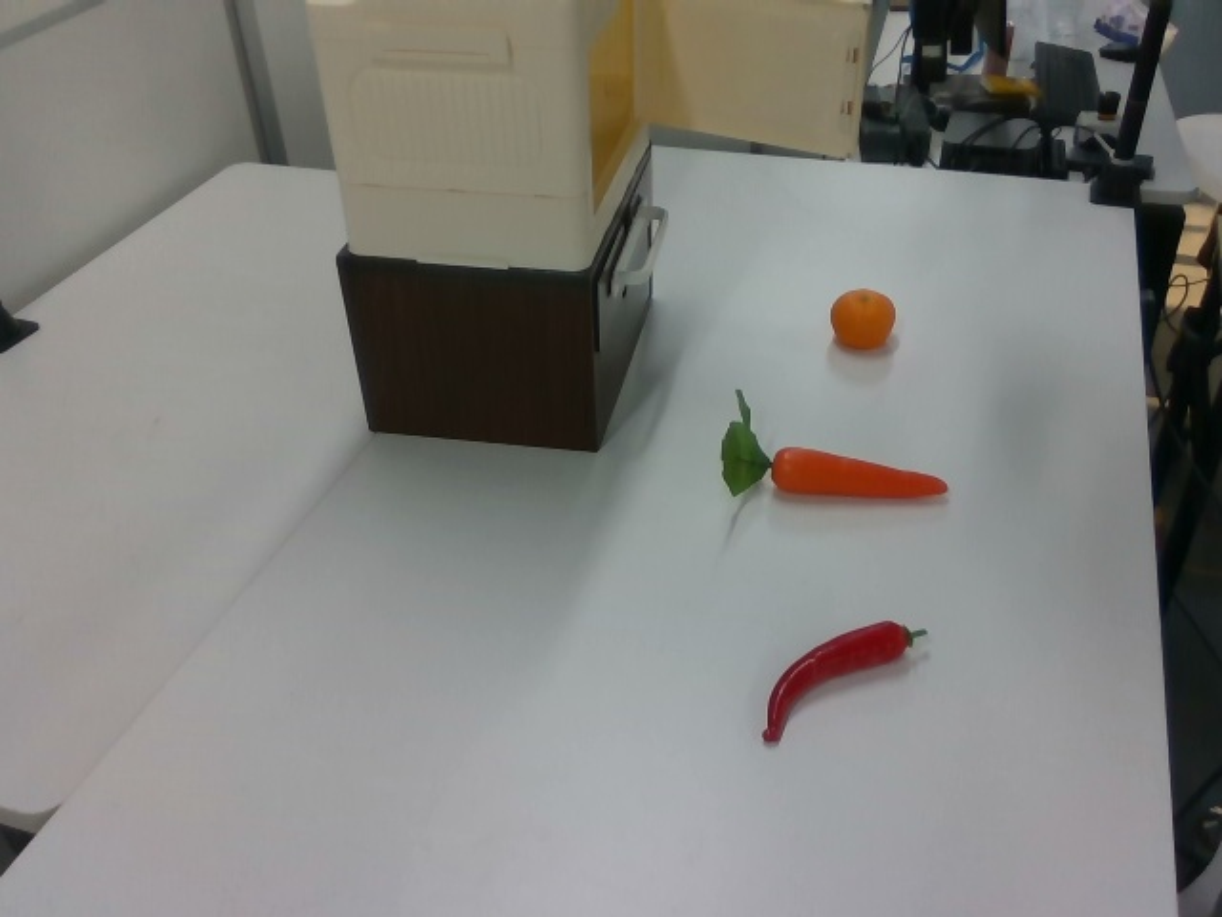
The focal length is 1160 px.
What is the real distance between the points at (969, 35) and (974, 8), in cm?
2.6
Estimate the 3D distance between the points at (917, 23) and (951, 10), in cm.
3.9
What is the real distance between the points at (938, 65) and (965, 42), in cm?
10.0
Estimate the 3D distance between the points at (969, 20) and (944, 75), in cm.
9.6
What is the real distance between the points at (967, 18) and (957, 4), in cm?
8.6
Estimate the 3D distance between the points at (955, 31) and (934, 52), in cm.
9.7
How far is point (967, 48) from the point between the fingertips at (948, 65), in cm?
4.5
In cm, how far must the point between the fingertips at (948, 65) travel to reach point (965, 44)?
4.5
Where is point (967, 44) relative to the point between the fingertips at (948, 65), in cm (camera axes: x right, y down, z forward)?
2.6, -2.9, 2.3
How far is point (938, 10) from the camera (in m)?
1.06
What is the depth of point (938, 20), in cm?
106.0
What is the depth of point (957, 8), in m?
1.08
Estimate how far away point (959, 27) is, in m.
1.17
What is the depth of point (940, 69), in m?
1.10
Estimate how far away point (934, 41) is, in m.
1.07
